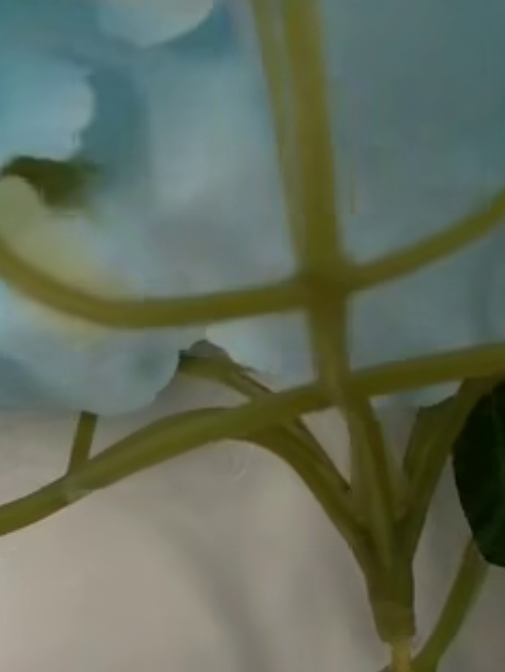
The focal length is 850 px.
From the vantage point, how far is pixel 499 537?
3.13 inches

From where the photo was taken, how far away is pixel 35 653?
10.4cm

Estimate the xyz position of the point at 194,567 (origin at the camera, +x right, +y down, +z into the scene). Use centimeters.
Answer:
(-0.7, 2.9, 10.4)

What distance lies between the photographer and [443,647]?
0.329 ft

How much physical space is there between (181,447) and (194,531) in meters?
0.012

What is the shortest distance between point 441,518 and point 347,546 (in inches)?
0.49

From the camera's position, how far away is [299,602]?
0.346ft

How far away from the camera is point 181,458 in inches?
4.03

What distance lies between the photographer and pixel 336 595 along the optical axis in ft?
0.347

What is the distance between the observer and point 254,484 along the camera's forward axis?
0.339 feet

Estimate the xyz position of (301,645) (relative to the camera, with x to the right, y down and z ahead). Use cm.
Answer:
(0.6, 4.0, 10.6)

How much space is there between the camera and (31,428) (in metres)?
0.101

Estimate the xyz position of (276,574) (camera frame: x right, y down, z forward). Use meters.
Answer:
(0.003, 0.030, 0.105)

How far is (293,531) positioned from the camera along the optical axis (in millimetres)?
104
